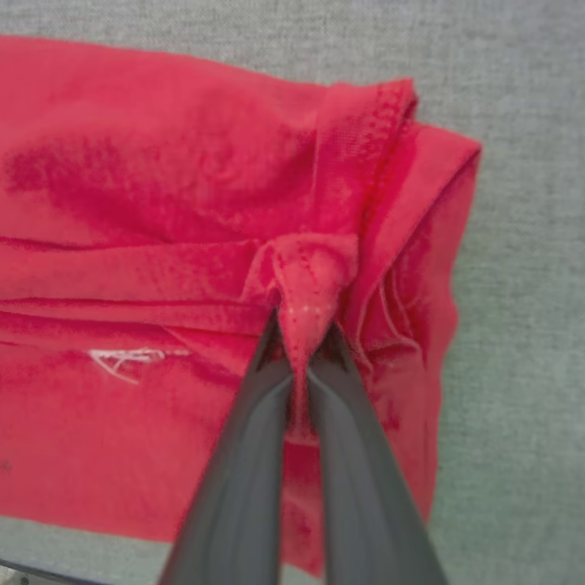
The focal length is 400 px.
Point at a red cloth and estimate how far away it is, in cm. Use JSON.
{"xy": [56, 200], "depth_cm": 9.5}
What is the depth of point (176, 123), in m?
0.089
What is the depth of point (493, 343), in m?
0.101
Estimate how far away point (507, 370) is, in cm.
10.1
